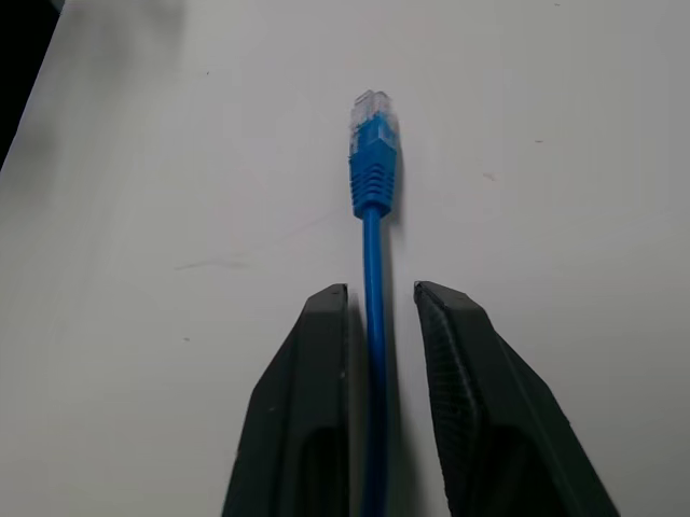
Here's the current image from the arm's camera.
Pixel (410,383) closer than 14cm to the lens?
yes
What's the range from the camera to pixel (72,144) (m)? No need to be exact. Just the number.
0.16
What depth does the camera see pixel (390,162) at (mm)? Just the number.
115
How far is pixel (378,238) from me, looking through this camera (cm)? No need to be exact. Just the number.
11
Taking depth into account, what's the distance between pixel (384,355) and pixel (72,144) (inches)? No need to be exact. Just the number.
6
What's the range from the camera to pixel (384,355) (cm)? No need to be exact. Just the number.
9
